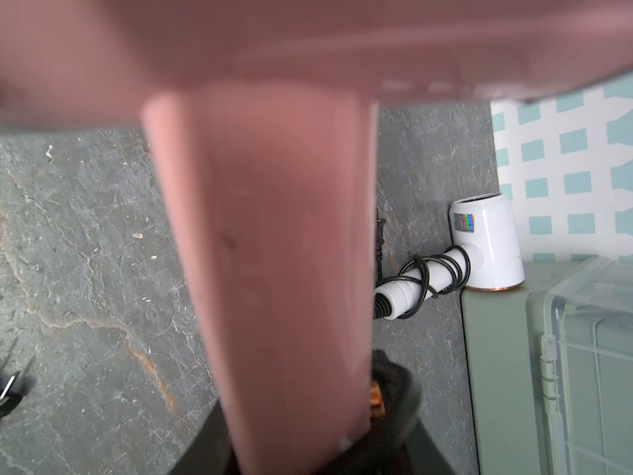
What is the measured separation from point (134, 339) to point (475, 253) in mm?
379

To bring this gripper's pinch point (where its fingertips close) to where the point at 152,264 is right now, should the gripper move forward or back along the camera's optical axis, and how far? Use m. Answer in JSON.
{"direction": "forward", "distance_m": 0.108}

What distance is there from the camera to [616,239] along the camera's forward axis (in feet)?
1.339

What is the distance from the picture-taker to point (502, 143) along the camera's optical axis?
499mm

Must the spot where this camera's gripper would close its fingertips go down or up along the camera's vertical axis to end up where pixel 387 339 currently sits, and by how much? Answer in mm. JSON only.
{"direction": "down", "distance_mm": 69}

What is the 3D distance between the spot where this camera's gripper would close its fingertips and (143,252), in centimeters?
17.1

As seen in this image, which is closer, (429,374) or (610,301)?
(610,301)

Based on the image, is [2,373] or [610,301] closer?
[2,373]

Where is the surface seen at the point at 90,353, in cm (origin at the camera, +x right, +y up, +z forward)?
(-16.2, -7.7, 18.4)

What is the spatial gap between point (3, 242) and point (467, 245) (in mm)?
445

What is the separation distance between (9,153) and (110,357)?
5.67 inches

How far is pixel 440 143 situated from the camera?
0.394 metres

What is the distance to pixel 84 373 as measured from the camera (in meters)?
0.182

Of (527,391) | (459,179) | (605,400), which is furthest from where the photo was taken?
(459,179)

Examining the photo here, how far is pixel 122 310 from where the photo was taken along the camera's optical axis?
194 mm

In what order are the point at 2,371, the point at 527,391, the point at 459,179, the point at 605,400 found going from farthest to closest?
the point at 459,179
the point at 527,391
the point at 605,400
the point at 2,371

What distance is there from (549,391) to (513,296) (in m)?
0.097

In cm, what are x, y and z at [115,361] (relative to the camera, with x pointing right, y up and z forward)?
(-14.9, -8.6, 19.2)

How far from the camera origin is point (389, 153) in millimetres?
340

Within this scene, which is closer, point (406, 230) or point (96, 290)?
point (96, 290)

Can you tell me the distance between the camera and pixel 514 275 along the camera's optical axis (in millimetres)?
352

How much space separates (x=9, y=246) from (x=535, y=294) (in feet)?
1.597

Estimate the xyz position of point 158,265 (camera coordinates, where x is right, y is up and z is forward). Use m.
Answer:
(-0.126, -0.020, 0.206)

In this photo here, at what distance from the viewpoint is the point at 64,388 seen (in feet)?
0.579

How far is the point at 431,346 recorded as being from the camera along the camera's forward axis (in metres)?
0.380

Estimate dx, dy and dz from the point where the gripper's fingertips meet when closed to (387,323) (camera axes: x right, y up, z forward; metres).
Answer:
(0.091, -0.051, 0.240)

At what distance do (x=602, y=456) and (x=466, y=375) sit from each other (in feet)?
0.466
